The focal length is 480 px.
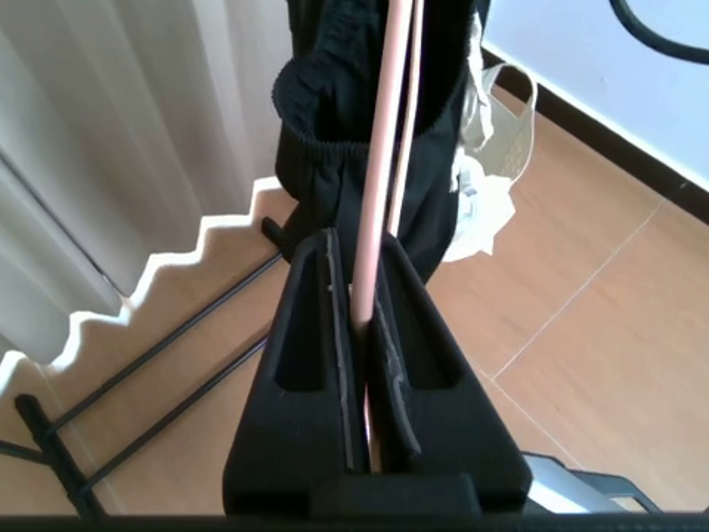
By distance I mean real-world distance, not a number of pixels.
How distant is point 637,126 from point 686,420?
2.677 ft

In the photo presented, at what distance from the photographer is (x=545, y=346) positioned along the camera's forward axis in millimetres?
1296

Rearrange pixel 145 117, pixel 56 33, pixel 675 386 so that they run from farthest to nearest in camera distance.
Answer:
1. pixel 675 386
2. pixel 145 117
3. pixel 56 33

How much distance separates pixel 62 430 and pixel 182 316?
40.2 cm

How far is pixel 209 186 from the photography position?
1.271m

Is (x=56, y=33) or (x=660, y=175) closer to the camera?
(x=56, y=33)

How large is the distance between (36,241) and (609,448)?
1357mm

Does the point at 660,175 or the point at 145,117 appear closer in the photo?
the point at 145,117

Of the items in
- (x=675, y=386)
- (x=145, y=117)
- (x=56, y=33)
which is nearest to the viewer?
(x=56, y=33)

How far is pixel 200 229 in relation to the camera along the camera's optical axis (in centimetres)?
136.7

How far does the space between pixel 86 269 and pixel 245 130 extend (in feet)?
1.727

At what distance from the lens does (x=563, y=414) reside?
1.209m

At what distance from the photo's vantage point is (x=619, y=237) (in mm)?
1473

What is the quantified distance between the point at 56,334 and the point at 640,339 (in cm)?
150.3

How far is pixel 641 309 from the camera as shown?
1358 mm

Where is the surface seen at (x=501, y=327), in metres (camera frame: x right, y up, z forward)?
(0.386, -0.162, 1.321)

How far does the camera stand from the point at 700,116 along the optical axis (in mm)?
1325

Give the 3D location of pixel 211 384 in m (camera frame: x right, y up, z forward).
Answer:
(-0.364, -0.302, 1.198)

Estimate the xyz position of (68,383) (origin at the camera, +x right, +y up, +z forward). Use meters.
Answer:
(-0.747, -0.307, 1.191)

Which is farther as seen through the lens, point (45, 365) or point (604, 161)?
point (604, 161)

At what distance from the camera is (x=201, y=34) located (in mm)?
933

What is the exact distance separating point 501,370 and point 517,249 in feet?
1.243

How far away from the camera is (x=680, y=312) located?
1.355 meters
